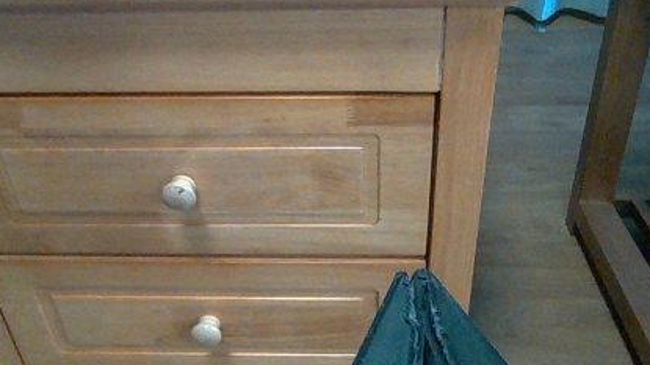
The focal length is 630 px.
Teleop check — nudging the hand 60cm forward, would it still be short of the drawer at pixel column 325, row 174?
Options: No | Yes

No

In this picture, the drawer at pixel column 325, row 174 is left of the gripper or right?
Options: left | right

left

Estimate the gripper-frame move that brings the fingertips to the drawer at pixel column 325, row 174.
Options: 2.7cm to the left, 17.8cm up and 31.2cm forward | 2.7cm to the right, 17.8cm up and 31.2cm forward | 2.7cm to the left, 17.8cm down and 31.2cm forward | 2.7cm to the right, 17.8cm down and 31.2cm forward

2.7cm to the left, 17.8cm down and 31.2cm forward

